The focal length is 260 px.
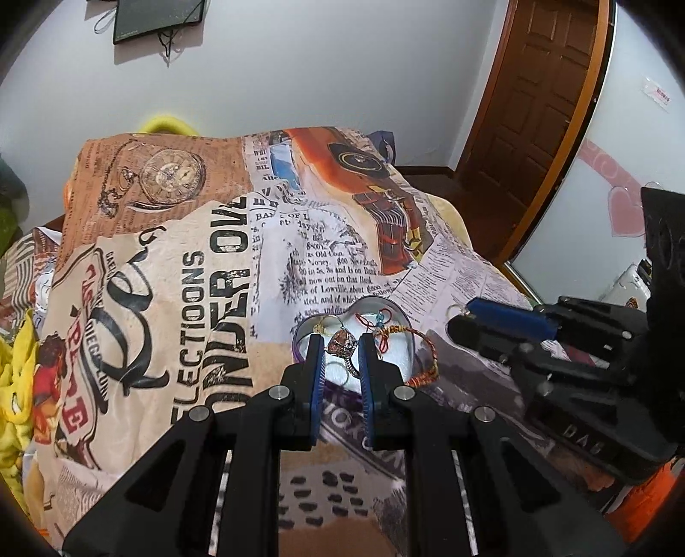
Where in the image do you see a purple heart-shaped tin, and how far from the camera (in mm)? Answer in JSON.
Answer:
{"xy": [380, 300], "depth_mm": 240}

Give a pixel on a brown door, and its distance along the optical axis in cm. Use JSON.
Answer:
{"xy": [534, 107], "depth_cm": 112.9}

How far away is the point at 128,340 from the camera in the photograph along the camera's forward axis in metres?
0.17

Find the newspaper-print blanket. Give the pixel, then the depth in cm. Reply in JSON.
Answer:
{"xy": [205, 266], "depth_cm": 23.6}

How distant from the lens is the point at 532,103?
112.7cm

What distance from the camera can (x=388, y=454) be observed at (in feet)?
0.54

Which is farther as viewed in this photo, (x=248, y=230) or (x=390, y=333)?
(x=248, y=230)

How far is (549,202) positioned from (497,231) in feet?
2.59

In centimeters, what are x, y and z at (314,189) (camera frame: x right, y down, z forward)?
(-5.4, -16.5, 48.1)

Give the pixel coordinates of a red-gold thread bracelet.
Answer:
[422,342]

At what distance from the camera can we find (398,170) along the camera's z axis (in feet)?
5.98

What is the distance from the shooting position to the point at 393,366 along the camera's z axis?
0.323 ft

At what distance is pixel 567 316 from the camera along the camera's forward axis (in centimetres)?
11.3

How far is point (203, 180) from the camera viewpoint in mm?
398

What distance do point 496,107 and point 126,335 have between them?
2220mm

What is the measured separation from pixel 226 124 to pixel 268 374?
1.26 m

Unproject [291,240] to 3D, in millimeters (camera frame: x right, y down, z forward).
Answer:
(-53, -37, 269)

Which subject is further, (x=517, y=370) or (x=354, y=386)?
(x=354, y=386)

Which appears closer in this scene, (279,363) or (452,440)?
(452,440)

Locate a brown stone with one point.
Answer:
(343, 342)

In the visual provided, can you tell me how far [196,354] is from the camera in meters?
0.19

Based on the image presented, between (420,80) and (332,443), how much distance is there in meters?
1.84
